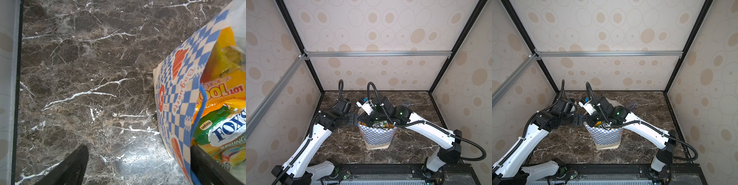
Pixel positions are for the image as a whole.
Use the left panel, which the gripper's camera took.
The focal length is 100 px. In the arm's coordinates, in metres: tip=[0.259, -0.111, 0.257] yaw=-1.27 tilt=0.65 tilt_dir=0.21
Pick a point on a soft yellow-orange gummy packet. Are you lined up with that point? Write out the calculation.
Soft yellow-orange gummy packet: pixel (223, 91)
Going straight down, the gripper lands at: (131, 123)
Offset right in the picture ≈ 0.159 m
Offset up in the picture ≈ 0.068 m
Picture right, in the arm's axes = (cos(yaw), sin(yaw)) = (cos(-1.27), sin(-1.27)) = (0.296, -0.955)
Picture up, in the arm's axes = (-sin(yaw), cos(yaw)) = (0.955, 0.296)
Move = offset right * picture right + offset up * picture up = 0.159 * (0.296, -0.955) + 0.068 * (0.955, 0.296) = (0.112, -0.132) m
New position = tip + move = (0.259, -0.111) + (0.112, -0.132) = (0.371, -0.243) m
Distance to move = sqrt(0.112^2 + (-0.132)^2) = 0.173 m
Lined up (within 0.02 m)? 0.173 >= 0.02, so no
